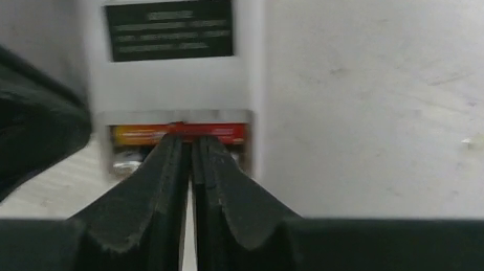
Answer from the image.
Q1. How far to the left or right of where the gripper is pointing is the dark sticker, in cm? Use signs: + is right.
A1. -0.8

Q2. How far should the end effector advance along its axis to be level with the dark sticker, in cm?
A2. 1.5

